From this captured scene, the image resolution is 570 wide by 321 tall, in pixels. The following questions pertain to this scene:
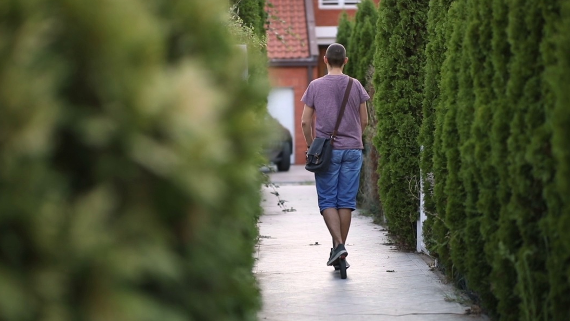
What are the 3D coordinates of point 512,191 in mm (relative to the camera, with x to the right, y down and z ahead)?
(1251, 168, 9376)

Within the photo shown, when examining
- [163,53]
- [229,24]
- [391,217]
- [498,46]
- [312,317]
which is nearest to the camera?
[163,53]

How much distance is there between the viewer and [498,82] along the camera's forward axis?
32.8 ft

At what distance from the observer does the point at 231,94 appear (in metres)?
5.97

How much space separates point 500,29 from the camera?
10025 mm

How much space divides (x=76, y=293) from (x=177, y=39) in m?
1.42

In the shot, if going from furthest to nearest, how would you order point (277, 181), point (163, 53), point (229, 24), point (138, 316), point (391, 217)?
point (277, 181), point (391, 217), point (229, 24), point (163, 53), point (138, 316)

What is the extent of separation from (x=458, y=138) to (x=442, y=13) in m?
3.04

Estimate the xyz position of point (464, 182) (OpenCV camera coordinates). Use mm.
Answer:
(1236, 151, 11782)

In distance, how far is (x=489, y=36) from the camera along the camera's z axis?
10.7 meters

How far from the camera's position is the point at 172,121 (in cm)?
440

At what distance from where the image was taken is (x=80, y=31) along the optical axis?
4576 millimetres

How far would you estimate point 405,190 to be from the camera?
18.3 m

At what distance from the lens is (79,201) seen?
4395mm

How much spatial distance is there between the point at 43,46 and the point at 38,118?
13.9 inches

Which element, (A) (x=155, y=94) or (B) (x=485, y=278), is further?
(B) (x=485, y=278)

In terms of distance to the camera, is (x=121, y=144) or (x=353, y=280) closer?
(x=121, y=144)

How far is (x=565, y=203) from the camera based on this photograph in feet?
26.2

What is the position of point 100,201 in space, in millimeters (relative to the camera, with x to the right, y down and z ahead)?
(-465, 104, 4313)

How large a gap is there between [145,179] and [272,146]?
1943 millimetres

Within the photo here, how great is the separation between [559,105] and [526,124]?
1.21 metres

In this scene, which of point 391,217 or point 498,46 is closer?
point 498,46

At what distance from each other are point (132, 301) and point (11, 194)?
40 cm
